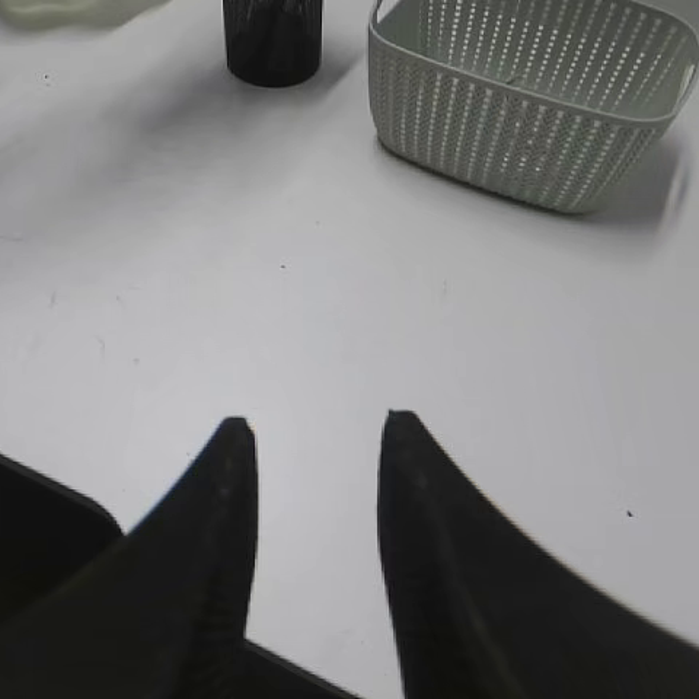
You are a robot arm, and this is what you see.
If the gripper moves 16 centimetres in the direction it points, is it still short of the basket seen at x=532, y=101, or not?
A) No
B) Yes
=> B
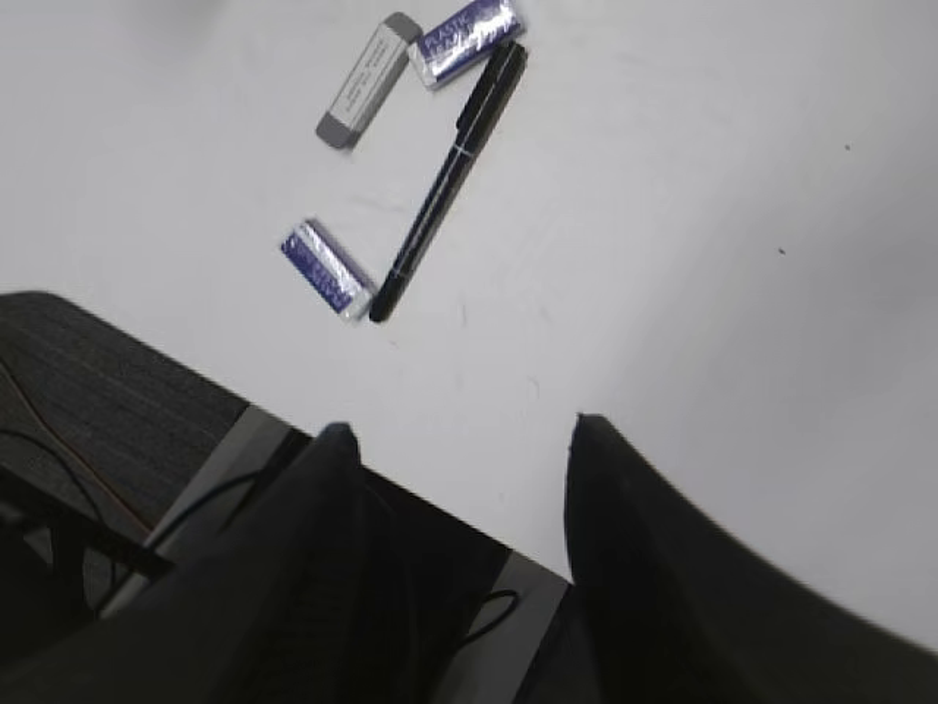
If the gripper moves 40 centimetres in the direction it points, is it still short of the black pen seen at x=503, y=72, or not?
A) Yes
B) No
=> B
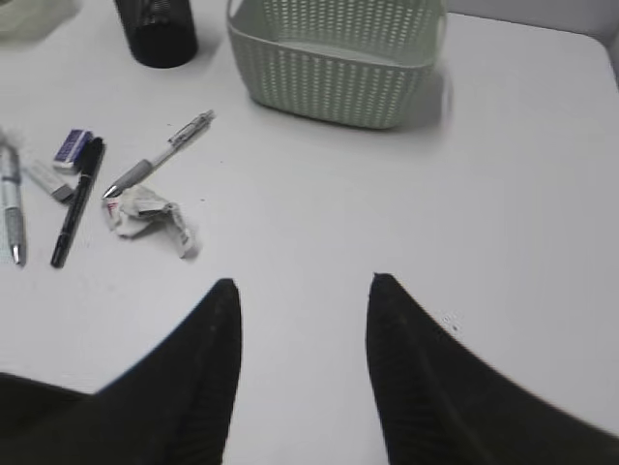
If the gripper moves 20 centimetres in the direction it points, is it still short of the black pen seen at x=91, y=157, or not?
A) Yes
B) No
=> A
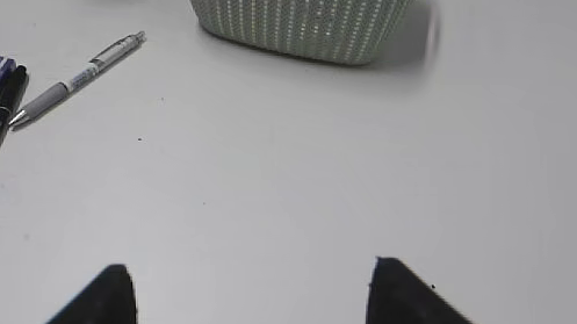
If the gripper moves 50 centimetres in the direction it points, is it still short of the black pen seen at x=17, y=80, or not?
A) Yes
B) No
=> B
